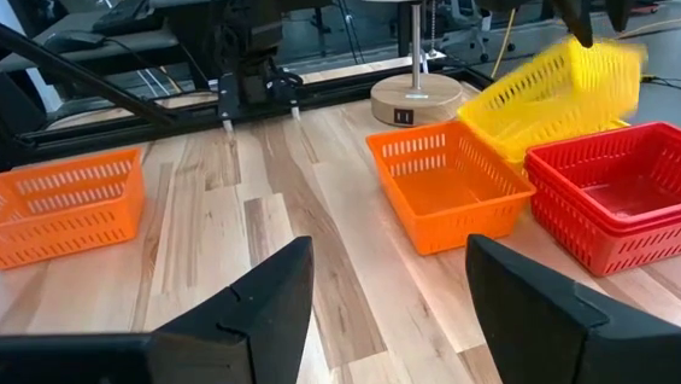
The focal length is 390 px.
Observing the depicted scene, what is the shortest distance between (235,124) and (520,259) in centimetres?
58.0

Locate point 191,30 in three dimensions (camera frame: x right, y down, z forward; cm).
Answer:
(-33.3, -36.0, 88.2)

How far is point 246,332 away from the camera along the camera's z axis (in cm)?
5.9

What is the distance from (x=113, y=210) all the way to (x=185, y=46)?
63.9 cm

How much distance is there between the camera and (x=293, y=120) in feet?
2.017

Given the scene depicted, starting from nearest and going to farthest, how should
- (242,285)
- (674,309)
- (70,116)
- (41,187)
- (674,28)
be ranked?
(242,285), (674,309), (41,187), (70,116), (674,28)

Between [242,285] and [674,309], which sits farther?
[674,309]

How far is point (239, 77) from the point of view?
23.99 inches

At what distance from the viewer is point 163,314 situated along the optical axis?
328 millimetres

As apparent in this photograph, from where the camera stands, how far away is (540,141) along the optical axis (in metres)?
0.399

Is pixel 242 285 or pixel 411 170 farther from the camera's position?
pixel 411 170

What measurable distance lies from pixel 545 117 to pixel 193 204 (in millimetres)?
399

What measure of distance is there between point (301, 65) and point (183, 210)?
3.083 m

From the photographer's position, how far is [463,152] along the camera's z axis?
1.444 feet

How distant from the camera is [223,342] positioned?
0.175 feet

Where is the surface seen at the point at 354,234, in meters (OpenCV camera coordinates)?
(0.015, 0.041, 0.384)

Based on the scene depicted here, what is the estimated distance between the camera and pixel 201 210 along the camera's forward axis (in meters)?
0.441

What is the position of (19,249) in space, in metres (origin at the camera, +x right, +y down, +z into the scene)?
(-0.299, 0.053, 0.378)

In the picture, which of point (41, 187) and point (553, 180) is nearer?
point (553, 180)

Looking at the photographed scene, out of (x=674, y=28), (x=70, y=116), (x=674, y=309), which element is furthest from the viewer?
(x=674, y=28)

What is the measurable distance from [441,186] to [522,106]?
0.426 ft

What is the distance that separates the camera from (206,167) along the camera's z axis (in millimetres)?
518

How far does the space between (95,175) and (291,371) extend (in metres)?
0.469
